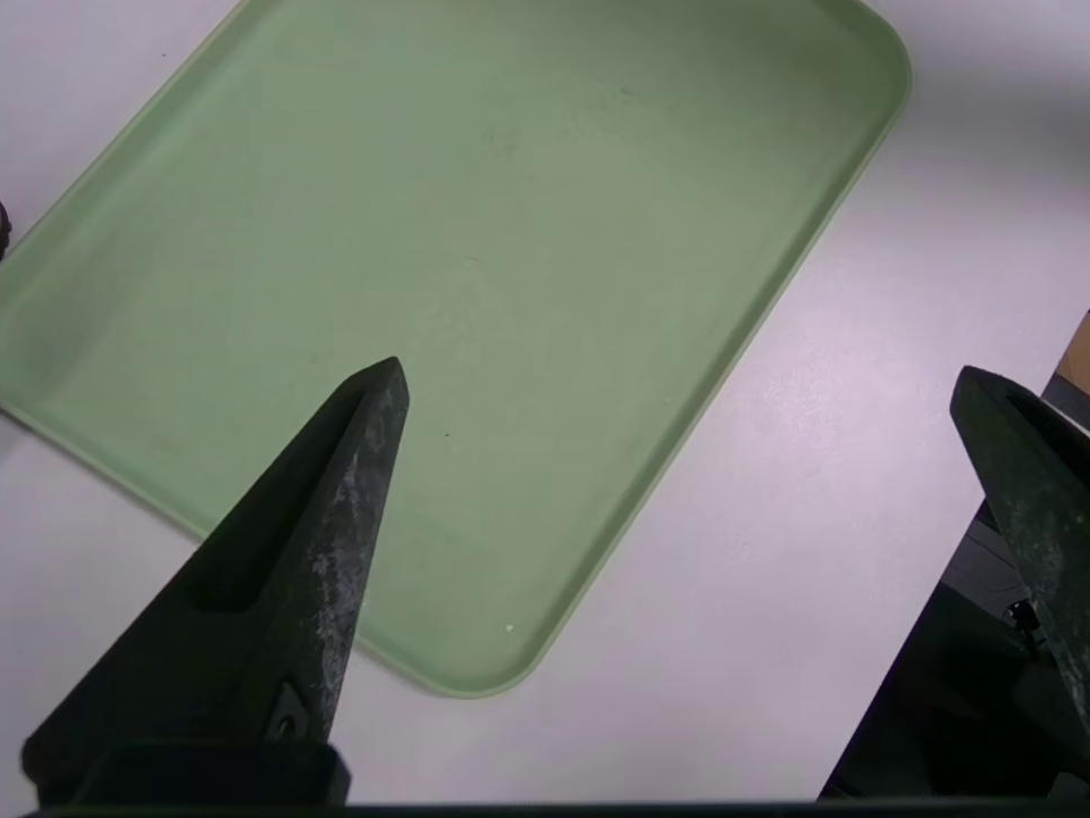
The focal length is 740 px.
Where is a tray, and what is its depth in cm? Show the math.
Location: (501, 191)
Edge pixels: (197, 52), (712, 391)
Apparent size = sqrt((712 - 197)**2 + (391 - 52)**2) = 617 px
Real size ~ 27.4 cm
Distance from the camera = focal length * real size / apparent size = 740 * 27.4 / 617 = 32.9 cm
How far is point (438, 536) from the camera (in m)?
0.315
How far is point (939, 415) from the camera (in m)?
0.359
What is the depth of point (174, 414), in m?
0.304
